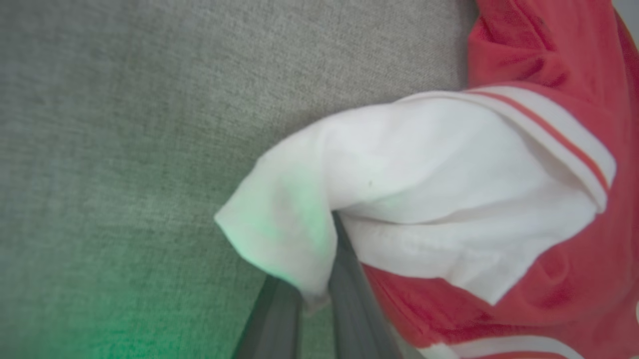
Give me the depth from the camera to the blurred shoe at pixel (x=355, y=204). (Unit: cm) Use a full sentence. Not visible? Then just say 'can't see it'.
can't see it
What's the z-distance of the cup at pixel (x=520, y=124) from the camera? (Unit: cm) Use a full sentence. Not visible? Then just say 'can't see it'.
can't see it
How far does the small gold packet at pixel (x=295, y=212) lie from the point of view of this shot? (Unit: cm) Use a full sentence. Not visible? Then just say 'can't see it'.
can't see it
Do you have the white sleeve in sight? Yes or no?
yes
